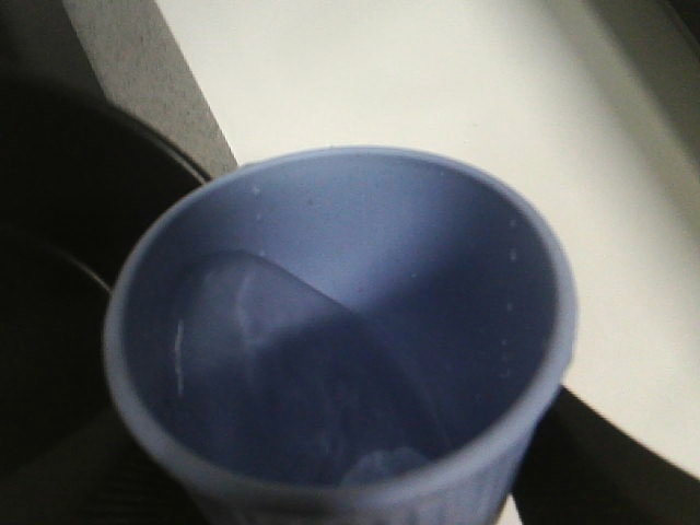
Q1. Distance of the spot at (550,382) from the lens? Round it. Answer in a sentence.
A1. From the lens, the spot at (550,382) is about 3 in away.

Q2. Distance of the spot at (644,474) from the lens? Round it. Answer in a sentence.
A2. From the lens, the spot at (644,474) is about 3 in away.

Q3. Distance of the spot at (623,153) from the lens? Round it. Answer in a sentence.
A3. From the lens, the spot at (623,153) is about 12 in away.

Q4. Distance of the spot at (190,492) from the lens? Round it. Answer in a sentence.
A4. From the lens, the spot at (190,492) is about 3 in away.

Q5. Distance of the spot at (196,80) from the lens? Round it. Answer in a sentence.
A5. From the lens, the spot at (196,80) is about 18 in away.

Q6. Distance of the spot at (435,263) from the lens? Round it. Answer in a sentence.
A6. From the lens, the spot at (435,263) is about 5 in away.

